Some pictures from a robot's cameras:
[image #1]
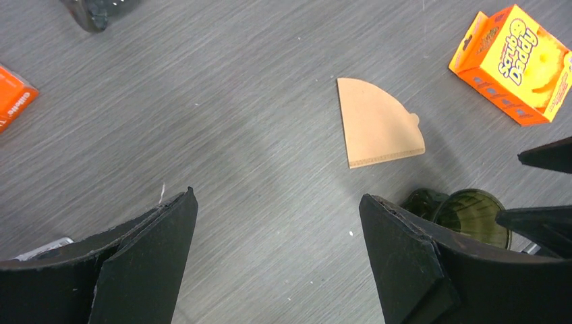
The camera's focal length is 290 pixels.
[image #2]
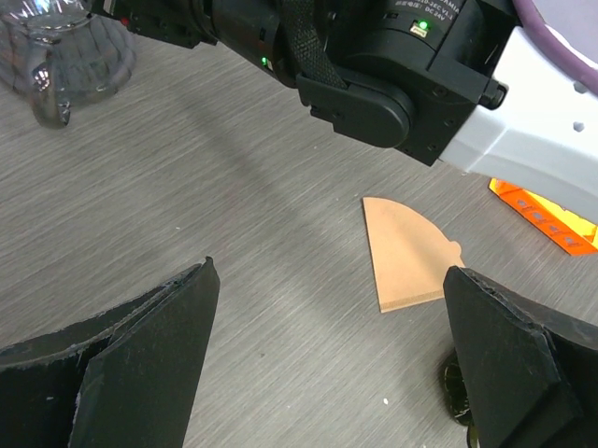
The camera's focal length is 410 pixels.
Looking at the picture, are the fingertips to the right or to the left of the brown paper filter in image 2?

left

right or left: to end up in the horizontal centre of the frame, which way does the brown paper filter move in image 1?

left

